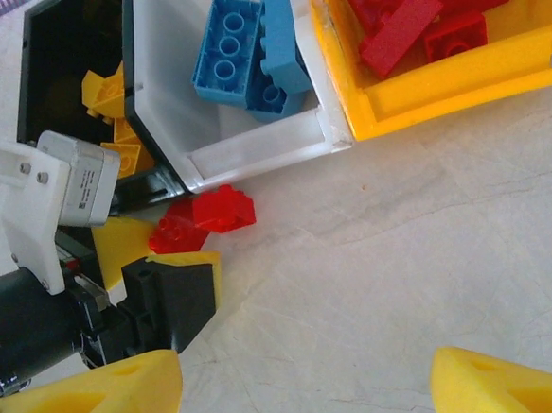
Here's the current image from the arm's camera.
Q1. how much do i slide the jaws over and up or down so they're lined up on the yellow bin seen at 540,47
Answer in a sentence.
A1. The in-plane displacement between the gripper axis and the yellow bin seen at 540,47 amounts to 11.7 centimeters to the right and 7.2 centimeters up.

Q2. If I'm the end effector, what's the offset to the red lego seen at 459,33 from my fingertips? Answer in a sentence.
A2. Measured from the fingertips in the gripper frame, the red lego seen at 459,33 lies 8.8 centimeters to the right, 7.9 centimeters up and 16.7 centimeters forward.

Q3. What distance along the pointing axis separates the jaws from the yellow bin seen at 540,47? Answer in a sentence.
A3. To be level with the yellow bin seen at 540,47, the gripper must still advance 13.5 centimeters.

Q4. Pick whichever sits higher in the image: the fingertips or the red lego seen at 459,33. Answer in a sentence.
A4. In the image, the red lego seen at 459,33 appears higher than the fingertips.

